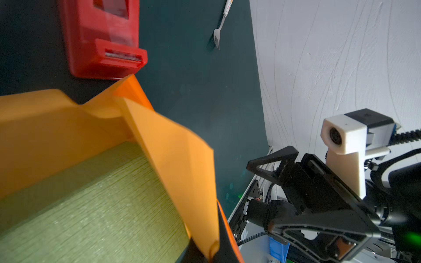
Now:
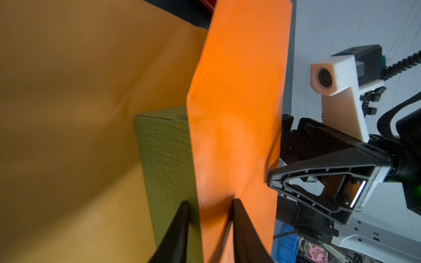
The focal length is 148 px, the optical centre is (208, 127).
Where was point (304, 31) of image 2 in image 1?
[263, 30]
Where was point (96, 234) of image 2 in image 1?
out of view
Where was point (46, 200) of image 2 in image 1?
out of view
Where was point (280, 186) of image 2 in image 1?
moved
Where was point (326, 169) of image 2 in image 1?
moved
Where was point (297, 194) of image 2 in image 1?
moved
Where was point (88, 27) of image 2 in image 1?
out of view
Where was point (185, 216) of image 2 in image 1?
on the gripper
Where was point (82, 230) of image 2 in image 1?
out of view
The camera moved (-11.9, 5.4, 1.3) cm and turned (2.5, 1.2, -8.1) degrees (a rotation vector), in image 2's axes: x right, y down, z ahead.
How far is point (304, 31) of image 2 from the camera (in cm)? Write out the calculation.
Match in image 1: (263, 30)
Lens distortion: small, but non-square pixels can throw off triangulation
Estimated depth ≈ 53.7 cm
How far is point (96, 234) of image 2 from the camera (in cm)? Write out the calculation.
Match in image 1: out of view, so can't triangulate
Estimated depth ≈ 10.1 cm
